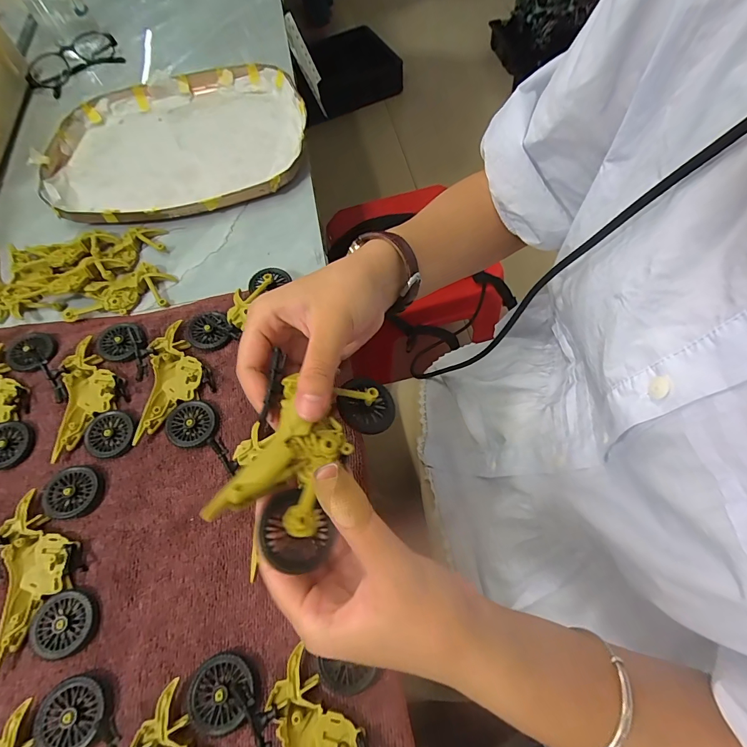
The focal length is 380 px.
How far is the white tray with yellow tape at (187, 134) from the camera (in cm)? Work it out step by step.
Edge pixels: (39, 179), (306, 117)
Actual size ≈ 32.5 cm
Size in the image = √((306 − 39)² + (179 − 117)²) = 274 px
Distance from the camera = focal length × actual size / size in the image = 380 × 32.5 / 274 = 45.1 cm
